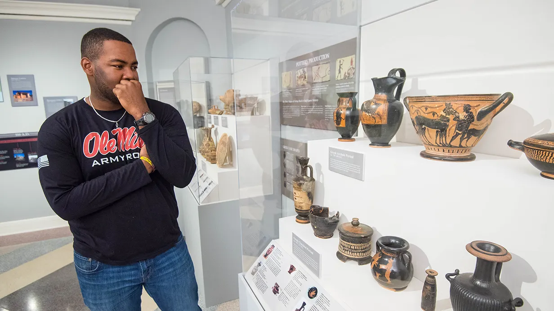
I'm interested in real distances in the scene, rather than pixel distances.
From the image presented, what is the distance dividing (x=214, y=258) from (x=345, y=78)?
1.59m

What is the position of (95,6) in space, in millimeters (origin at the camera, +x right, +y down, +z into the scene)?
(-2199, -1802, 3459)

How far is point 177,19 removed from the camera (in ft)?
12.8

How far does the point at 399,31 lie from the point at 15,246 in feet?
14.0

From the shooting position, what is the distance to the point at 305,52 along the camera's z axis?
68.8 inches

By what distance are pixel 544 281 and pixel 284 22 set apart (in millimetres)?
1726

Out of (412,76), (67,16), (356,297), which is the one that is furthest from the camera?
(67,16)

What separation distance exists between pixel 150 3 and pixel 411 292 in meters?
4.31

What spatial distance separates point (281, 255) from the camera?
140 centimetres

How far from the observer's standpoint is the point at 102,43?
100cm

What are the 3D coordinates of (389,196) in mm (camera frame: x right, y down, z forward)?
(408, 148, 1041)

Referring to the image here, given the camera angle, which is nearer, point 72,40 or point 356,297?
point 356,297

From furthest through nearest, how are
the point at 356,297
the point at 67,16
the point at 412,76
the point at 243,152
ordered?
the point at 67,16 > the point at 243,152 > the point at 412,76 > the point at 356,297

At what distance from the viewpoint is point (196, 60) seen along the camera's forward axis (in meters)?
2.53

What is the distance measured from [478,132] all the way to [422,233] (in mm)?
360

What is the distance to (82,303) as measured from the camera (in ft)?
7.02

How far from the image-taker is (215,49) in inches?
146

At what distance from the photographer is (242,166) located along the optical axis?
6.68 ft

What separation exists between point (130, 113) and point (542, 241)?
4.10ft

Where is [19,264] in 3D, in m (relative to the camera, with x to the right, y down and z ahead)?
(-2.50, 1.05, 2.78)

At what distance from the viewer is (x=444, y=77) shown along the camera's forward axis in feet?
3.42

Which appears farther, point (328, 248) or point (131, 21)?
point (131, 21)

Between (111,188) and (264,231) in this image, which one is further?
(264,231)
